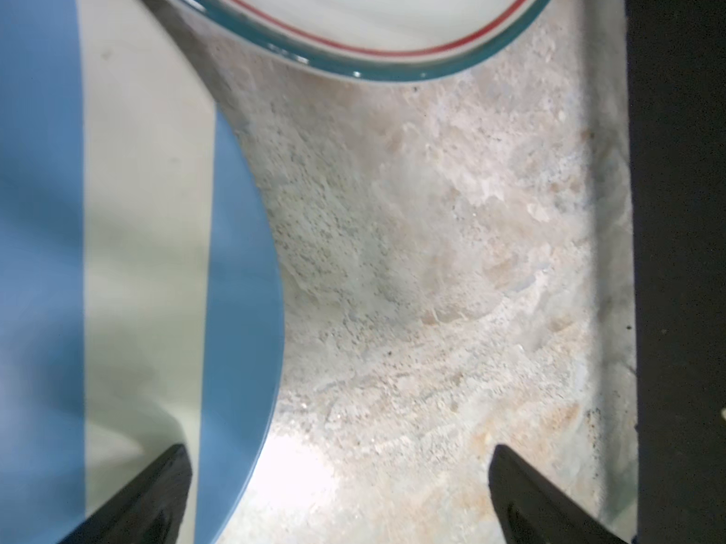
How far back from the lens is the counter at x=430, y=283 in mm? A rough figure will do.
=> 134 mm.
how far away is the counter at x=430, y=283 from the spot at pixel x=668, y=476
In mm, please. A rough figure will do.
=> approx 172 mm
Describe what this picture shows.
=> A close view of a mottled beige and grey surface with a blue and cream striped round item on the left, part of a white dish with a coloured rim at the top, and a dark area along the right.
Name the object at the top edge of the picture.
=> A white dish, perhaps a bowl or plate
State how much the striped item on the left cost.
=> Can't tell from the photo
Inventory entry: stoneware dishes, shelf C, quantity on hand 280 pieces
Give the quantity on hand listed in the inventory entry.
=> 280 pieces
